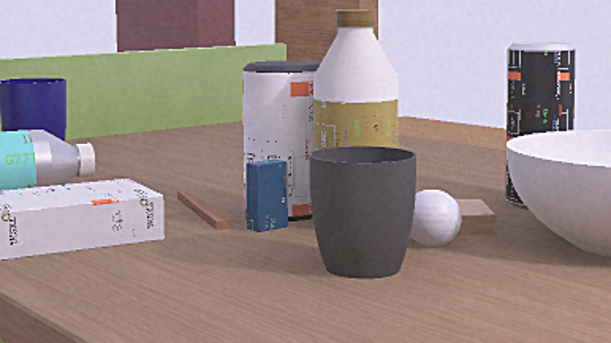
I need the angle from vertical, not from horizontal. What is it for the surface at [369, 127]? 0°
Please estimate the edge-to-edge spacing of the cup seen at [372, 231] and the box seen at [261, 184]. 9 centimeters
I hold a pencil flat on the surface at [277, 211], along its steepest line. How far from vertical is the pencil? 0°
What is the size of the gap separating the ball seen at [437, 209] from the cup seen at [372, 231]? 3 centimeters
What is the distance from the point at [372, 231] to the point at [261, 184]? 15 centimeters
